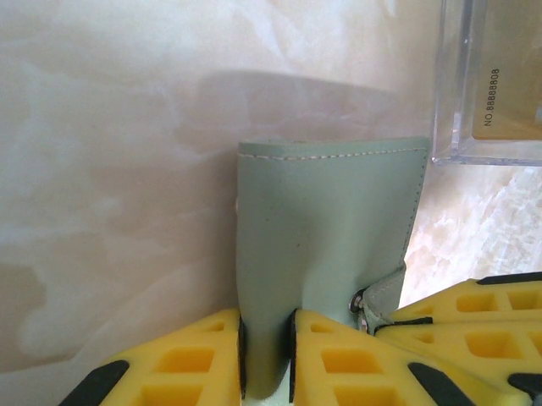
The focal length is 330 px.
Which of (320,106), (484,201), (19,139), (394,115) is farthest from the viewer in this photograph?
(484,201)

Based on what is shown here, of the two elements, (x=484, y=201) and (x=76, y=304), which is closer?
(x=76, y=304)

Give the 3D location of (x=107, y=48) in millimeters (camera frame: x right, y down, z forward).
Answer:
(-30, -30, 62)

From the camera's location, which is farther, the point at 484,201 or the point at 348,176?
the point at 484,201

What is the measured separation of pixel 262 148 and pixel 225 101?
1.9cm

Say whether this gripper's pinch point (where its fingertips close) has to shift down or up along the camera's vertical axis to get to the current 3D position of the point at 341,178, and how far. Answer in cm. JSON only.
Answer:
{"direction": "up", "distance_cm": 4.1}

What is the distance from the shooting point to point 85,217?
0.07 meters

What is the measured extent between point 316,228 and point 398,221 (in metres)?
0.04

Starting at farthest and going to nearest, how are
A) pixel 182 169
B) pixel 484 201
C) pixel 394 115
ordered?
1. pixel 484 201
2. pixel 394 115
3. pixel 182 169

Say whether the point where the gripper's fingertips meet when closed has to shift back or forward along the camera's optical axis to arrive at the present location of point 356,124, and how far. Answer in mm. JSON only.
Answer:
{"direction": "forward", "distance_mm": 20}

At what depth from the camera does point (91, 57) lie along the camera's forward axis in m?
0.06

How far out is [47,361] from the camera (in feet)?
0.23

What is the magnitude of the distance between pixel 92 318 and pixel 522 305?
0.12 metres

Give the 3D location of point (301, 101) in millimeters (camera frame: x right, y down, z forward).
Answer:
(10, -30, 96)

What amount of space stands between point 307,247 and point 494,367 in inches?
1.94

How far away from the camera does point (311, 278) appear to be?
88 millimetres

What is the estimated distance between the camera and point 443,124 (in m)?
0.15

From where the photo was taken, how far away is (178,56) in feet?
0.23

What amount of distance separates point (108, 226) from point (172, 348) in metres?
0.03

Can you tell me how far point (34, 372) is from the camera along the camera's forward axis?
0.226 ft

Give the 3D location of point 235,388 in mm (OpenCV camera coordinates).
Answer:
(-6, 36, 66)

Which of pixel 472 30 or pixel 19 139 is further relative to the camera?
pixel 472 30

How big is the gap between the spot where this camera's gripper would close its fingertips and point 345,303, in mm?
26

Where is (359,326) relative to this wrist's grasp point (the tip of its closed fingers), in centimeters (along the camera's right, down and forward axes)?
(3.0, 0.5, 1.4)

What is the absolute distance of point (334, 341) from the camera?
0.07 metres

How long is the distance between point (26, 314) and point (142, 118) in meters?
0.04

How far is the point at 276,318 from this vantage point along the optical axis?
0.08 metres
